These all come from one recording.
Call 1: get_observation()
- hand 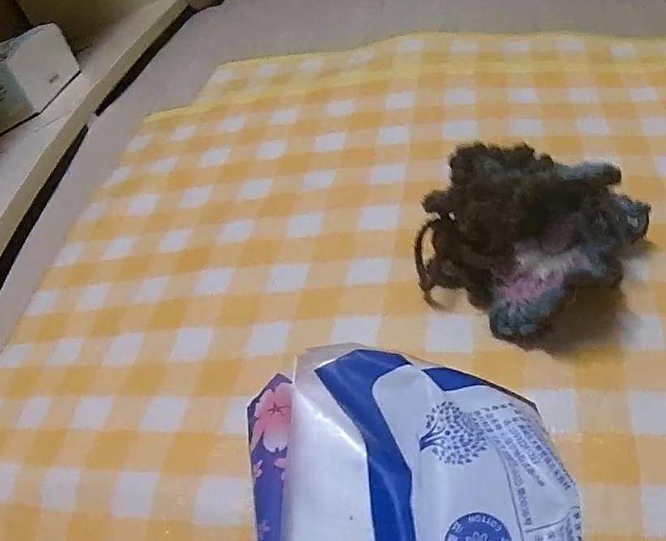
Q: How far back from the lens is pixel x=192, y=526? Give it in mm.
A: roughly 198mm
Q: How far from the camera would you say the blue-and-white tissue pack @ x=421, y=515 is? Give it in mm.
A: roughly 109mm
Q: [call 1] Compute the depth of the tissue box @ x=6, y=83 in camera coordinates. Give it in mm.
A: roughly 530mm
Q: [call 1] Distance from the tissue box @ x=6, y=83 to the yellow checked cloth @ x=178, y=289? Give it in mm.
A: roughly 404mm
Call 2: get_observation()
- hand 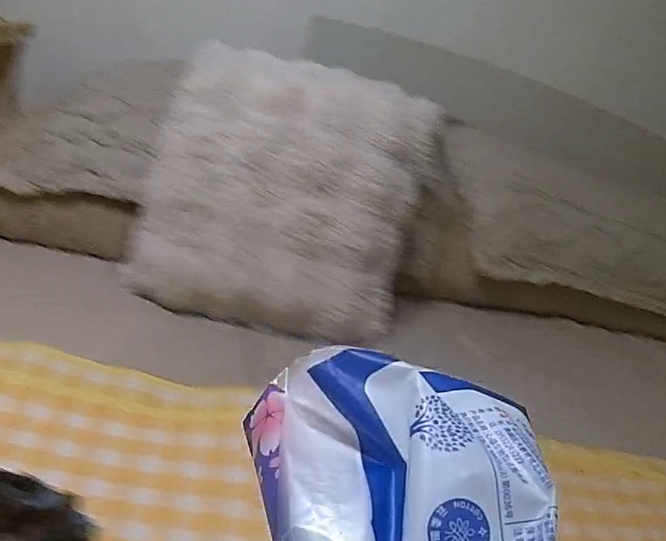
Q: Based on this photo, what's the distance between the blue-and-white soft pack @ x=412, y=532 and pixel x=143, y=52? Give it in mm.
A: roughly 1189mm
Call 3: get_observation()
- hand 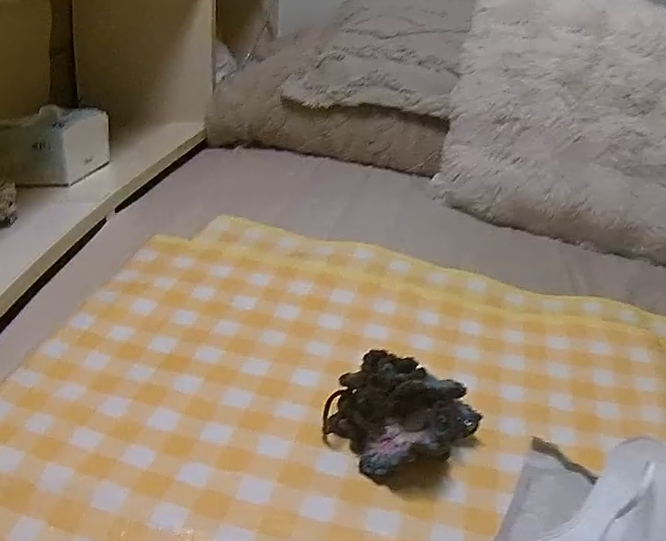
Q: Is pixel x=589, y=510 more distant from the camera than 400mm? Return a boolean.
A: false
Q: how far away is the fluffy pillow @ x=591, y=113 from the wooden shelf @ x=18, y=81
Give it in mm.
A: roughly 778mm
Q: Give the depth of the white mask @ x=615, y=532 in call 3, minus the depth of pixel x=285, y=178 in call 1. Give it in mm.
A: -71mm
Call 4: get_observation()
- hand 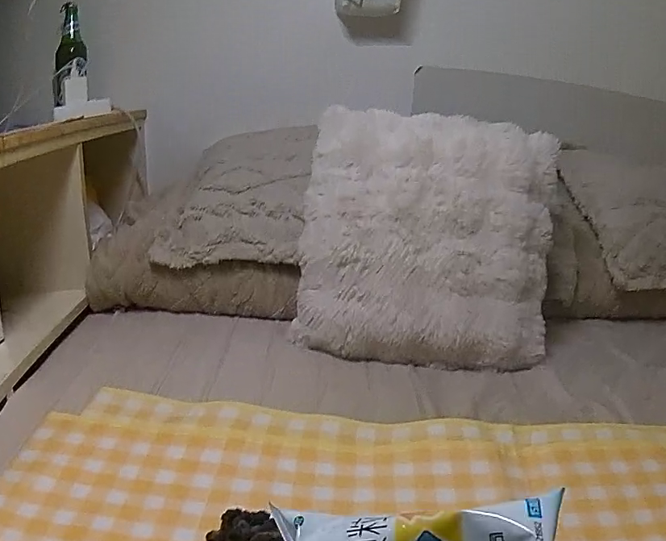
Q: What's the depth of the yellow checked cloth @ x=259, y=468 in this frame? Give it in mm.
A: roughly 568mm
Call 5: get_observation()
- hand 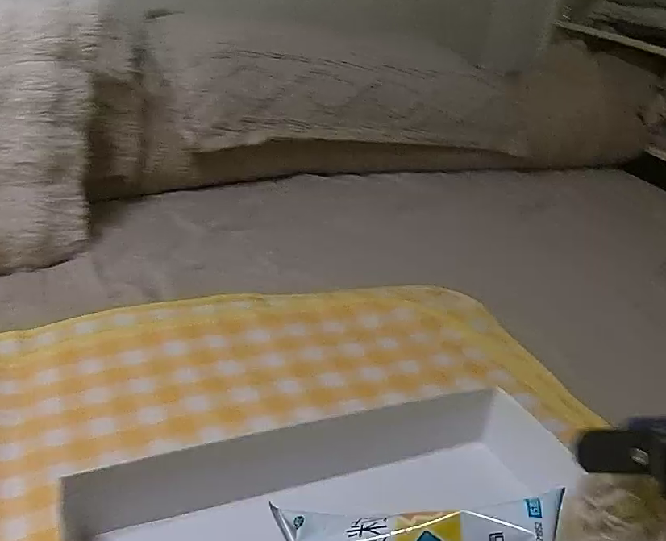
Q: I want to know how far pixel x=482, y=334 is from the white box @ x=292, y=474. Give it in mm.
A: roughly 299mm
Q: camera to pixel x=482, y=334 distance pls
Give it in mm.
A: roughly 604mm
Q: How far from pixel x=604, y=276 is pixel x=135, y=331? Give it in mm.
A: roughly 619mm
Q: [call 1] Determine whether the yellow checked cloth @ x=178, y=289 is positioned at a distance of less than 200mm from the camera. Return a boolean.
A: false
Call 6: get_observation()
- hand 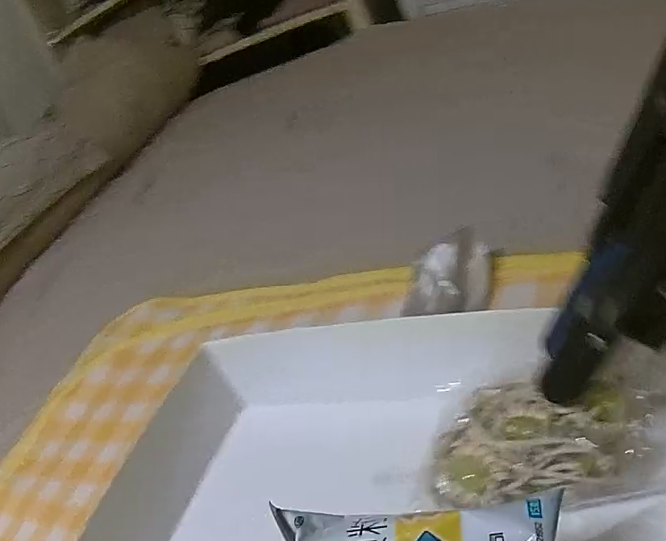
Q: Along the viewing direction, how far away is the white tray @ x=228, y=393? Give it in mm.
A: roughly 355mm
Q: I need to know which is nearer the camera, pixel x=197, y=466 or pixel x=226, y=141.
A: pixel x=197, y=466
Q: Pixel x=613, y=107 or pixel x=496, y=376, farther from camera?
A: pixel x=613, y=107
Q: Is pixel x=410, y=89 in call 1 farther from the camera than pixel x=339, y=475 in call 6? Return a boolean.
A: true
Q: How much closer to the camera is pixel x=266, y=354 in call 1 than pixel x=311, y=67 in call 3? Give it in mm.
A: 591mm
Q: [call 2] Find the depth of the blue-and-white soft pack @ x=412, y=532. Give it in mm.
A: roughly 105mm
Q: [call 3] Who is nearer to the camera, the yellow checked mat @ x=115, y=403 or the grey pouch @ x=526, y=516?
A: the grey pouch
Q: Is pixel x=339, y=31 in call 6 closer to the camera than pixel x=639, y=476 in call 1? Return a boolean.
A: false
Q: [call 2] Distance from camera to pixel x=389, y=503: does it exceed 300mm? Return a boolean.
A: false
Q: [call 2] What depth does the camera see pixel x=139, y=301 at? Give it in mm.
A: roughly 756mm
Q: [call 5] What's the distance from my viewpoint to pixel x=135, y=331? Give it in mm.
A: roughly 533mm
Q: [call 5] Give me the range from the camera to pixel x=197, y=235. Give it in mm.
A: roughly 754mm
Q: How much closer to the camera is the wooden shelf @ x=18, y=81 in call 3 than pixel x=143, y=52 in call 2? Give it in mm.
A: 330mm
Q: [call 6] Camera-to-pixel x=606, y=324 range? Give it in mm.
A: roughly 154mm
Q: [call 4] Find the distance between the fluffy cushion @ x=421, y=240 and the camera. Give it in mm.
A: roughly 799mm
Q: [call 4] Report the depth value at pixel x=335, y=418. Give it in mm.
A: roughly 668mm
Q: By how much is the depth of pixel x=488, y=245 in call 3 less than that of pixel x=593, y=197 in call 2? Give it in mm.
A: 412mm
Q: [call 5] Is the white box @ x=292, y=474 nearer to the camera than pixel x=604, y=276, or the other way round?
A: the white box @ x=292, y=474
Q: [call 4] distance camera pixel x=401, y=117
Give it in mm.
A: roughly 884mm
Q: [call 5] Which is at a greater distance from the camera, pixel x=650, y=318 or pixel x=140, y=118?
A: pixel x=140, y=118
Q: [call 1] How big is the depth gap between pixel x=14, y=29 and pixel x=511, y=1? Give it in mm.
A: roughly 246mm
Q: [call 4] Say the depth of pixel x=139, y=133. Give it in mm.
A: roughly 1215mm
